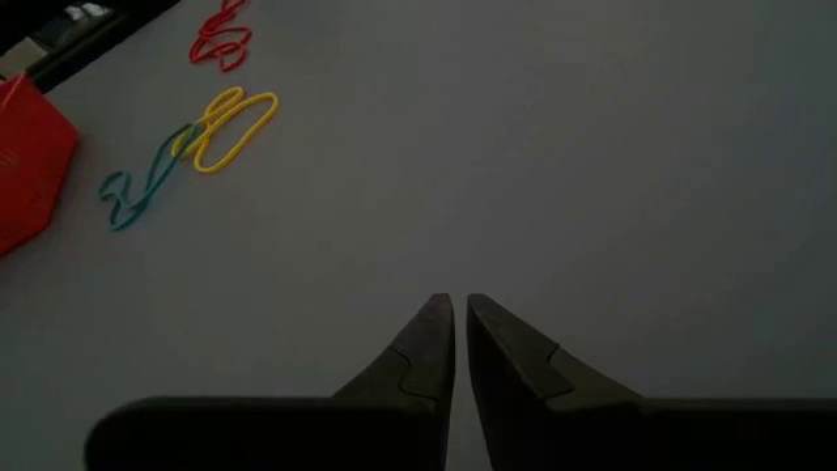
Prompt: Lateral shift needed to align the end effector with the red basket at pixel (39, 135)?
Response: 31.1 cm to the left

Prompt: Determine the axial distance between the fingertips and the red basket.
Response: approx. 24.2 cm

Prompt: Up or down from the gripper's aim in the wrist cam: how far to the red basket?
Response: 1.5 cm up

